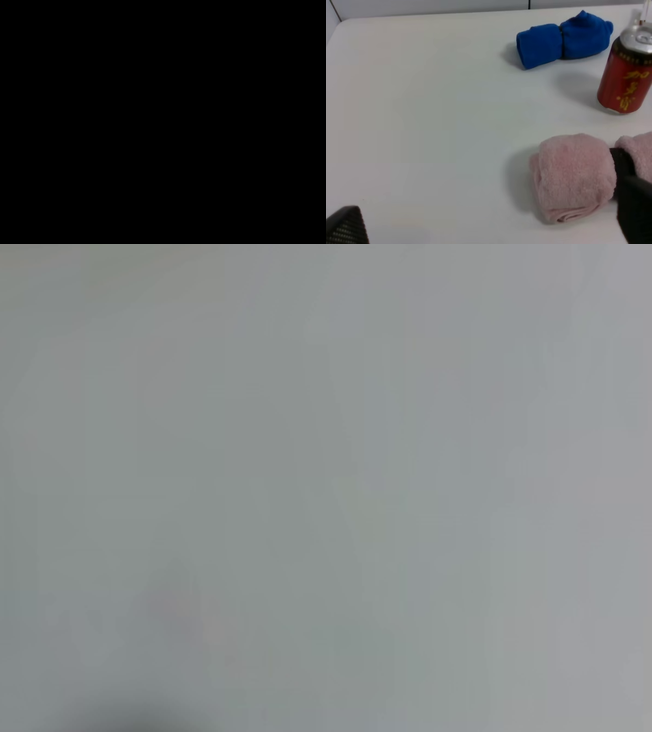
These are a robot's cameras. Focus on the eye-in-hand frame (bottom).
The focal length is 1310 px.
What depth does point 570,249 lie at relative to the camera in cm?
39.7

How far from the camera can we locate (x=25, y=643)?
0.38 m

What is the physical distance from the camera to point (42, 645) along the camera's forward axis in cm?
38.3

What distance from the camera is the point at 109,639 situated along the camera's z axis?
38.4 centimetres

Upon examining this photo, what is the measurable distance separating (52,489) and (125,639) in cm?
4.9

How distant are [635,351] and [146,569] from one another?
6.15 inches

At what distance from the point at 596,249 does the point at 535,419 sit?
2.03 inches

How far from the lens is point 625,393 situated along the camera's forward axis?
0.40 meters

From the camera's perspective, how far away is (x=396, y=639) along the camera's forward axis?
0.39m

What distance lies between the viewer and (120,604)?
38.5 centimetres

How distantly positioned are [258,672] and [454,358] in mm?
109

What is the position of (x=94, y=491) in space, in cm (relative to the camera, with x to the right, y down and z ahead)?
(-6.8, 0.1, 38.5)

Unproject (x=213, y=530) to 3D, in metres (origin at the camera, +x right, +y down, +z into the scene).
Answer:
(-0.033, 0.012, 0.387)

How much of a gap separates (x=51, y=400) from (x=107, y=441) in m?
0.02

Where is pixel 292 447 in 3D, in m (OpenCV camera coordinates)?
(-0.010, -0.012, 0.389)

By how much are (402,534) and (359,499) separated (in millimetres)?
17

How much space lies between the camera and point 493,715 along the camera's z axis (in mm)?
392

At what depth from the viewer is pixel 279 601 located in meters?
0.39
